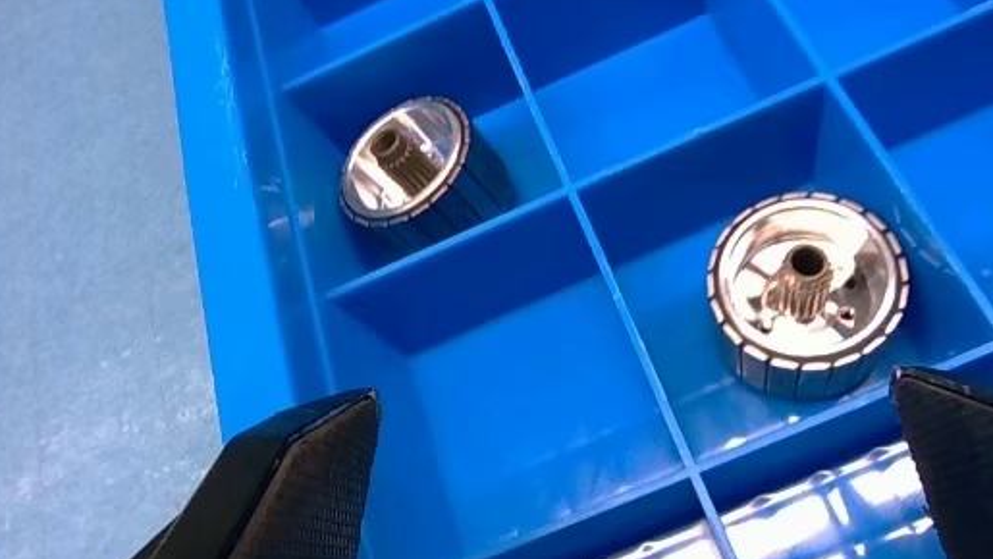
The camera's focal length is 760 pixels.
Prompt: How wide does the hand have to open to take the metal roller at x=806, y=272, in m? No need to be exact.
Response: I'd estimate 0.03 m.

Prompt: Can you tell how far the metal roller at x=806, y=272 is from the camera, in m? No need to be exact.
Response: Looks like 0.14 m.

